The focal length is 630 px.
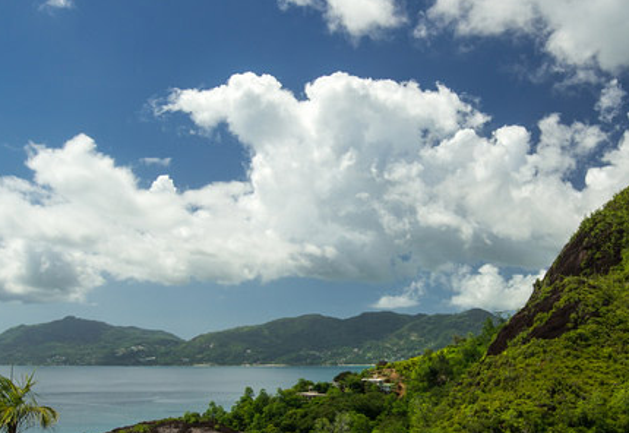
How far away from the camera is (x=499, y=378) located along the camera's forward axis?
58892 millimetres

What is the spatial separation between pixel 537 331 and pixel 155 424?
1835 inches

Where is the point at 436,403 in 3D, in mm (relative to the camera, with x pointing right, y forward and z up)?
(14373, 70730, -21916)

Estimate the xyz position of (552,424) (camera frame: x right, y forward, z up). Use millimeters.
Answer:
(18871, 47042, -16650)

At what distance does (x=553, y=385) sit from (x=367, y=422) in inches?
1038

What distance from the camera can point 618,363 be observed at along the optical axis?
2138 inches

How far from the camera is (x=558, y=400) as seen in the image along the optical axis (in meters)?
50.5

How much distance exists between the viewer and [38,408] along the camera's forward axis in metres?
18.5

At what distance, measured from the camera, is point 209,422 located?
79.5 meters

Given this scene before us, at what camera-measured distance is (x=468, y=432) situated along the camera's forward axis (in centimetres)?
4769

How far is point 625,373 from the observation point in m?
52.8

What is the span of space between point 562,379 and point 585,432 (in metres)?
8.45

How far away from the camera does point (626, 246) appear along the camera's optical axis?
74.8 m

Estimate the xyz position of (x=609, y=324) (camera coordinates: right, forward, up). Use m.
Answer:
(30.14, 60.67, -11.18)

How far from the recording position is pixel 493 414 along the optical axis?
4960 centimetres
